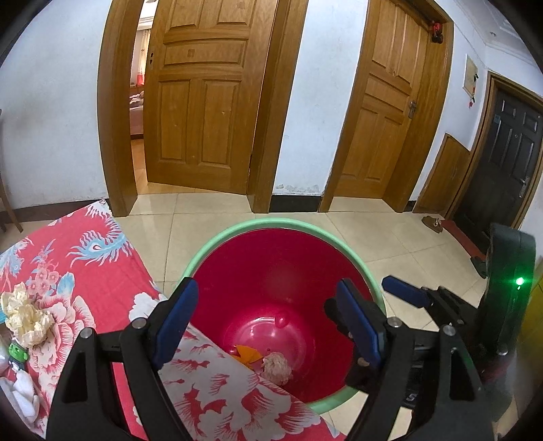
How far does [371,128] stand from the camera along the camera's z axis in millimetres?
1360

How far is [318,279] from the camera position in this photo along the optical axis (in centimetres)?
33.0

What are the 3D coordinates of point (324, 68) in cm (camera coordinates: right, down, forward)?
(29.2, -81.8, 84.2)

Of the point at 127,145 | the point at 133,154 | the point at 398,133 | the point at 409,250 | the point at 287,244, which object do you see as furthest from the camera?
the point at 133,154

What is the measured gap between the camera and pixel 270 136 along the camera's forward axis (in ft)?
3.377

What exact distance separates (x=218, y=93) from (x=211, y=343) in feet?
4.233

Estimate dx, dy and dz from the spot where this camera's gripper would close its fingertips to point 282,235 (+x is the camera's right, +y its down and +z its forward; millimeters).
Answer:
(20, -19, 171)

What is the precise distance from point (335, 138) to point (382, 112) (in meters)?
0.627

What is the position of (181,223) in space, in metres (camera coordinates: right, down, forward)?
(-0.500, -0.006, 1.128)

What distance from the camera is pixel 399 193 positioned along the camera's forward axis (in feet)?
5.418

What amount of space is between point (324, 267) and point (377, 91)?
153.8 centimetres

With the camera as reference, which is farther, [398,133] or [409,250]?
[398,133]

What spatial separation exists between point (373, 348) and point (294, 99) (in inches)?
43.83

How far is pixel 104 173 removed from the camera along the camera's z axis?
2.851 ft

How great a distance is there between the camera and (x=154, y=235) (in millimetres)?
1008

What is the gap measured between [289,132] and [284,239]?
0.910m

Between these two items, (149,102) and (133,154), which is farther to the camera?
(133,154)

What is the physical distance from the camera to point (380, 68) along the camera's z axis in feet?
3.408

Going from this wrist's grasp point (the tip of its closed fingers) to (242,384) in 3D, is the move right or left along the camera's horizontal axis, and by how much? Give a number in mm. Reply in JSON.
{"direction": "left", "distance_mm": 19}

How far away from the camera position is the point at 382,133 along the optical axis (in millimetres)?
1412

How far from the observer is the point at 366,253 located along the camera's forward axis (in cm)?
117.0

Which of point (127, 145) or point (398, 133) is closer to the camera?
point (127, 145)

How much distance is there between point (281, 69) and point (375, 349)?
3.612 feet

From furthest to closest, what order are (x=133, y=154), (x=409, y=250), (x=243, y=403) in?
(x=133, y=154) > (x=409, y=250) > (x=243, y=403)

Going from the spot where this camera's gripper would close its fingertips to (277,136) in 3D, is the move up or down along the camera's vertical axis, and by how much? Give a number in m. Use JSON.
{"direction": "up", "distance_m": 0.499}

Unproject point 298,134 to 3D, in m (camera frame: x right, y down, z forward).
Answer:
(0.162, -0.496, 1.065)

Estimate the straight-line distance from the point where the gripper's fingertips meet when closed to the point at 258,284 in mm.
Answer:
244
